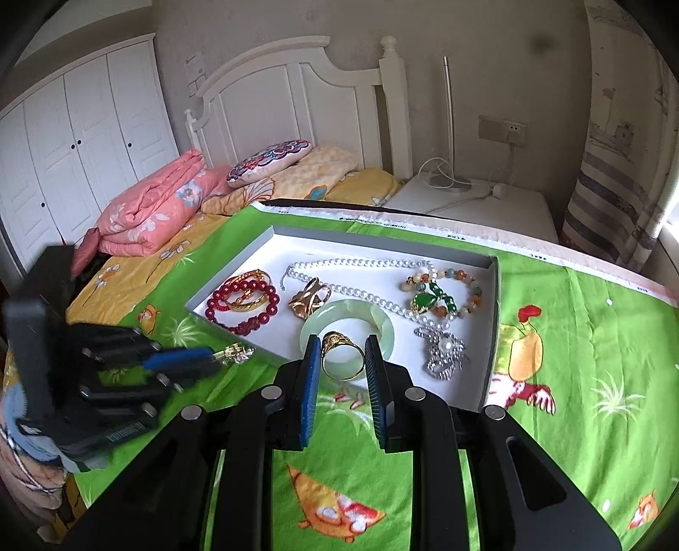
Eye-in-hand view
- What's the z-distance of the white nightstand near (475, 198) from the camera?
- 703 millimeters.
- The surface at (317, 140): more than 2100 millimeters from the lens or not?
- No.
- Find the distance between the grey tray near (381, 239) and the camera.
- 290 millimeters.
- Tell me how far into the scene the folded pink quilt near (148, 211) sits, measured from the camera.
- 804 millimeters.
- what depth is the surface at (346, 309) at
- 233 millimeters.
- How far into the scene is the surface at (548, 164), counting from the camera?
- 632 millimeters.
- Is distance camera to the surface at (279, 131) smaller than 2300 millimeters?
- Yes.
- For this image, determine the depth of the surface at (341, 97).
- 858 millimeters.
